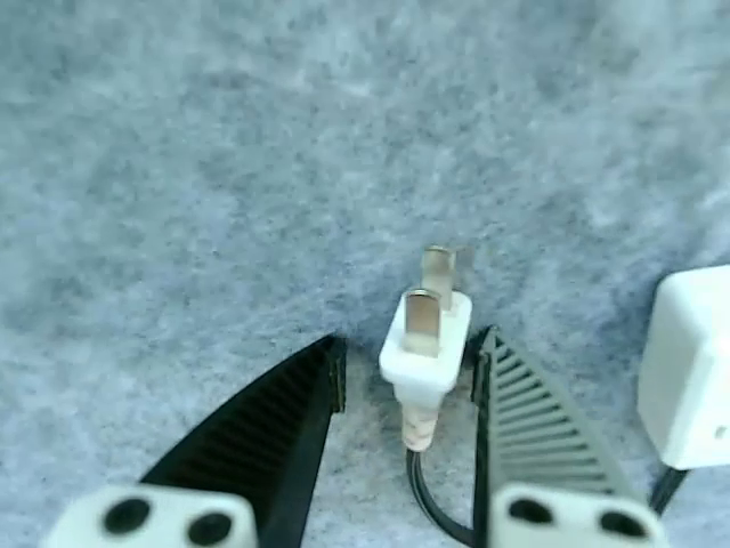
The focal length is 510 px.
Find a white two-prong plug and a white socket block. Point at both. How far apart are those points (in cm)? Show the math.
White two-prong plug: pixel (422, 353), depth ≈ 11.1 cm
White socket block: pixel (686, 364), depth ≈ 11.6 cm
Gap in the image plane ≈ 6.0 cm
Depth gap = 11.6 - 11.1 = 0.5 cm
Total distance = sqrt(gap in the image plane^2 + depth gap^2) = sqrt(6.0^2 + 0.5^2) = 6.0 cm
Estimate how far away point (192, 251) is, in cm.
11.9
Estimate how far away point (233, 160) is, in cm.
10.8
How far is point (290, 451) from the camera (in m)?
0.09
